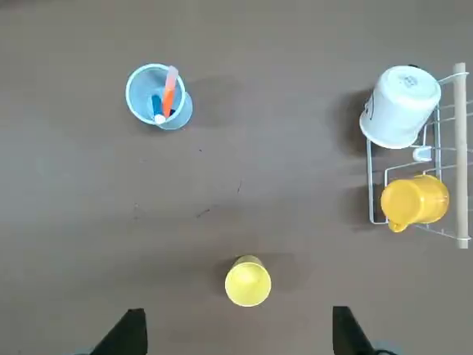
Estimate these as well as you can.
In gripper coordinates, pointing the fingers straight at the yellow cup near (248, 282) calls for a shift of 1.3 cm to the left and 14.1 cm down.
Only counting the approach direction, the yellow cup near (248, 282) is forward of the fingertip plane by 38.9 cm.
